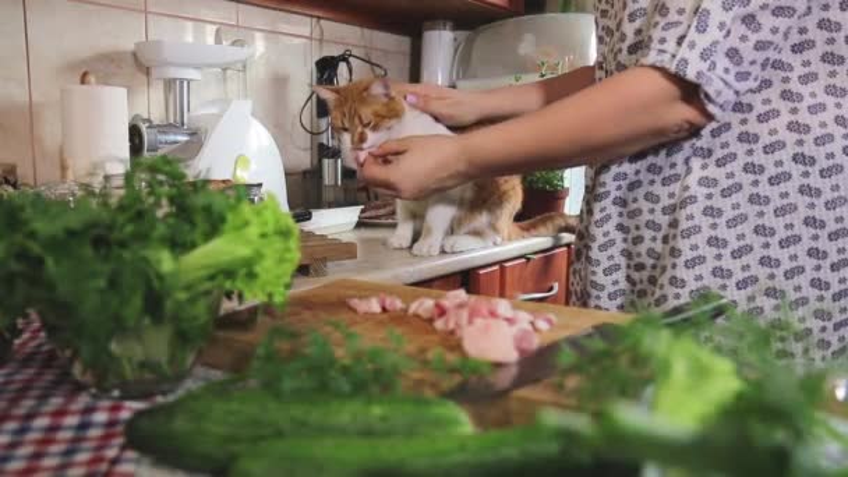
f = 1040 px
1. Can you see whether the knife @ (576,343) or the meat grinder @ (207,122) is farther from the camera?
The meat grinder.
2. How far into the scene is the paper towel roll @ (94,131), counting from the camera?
1.82 metres.
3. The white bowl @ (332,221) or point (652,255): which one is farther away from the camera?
The white bowl @ (332,221).
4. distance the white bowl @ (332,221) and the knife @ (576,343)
1.14 metres.
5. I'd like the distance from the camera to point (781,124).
1.47 metres.
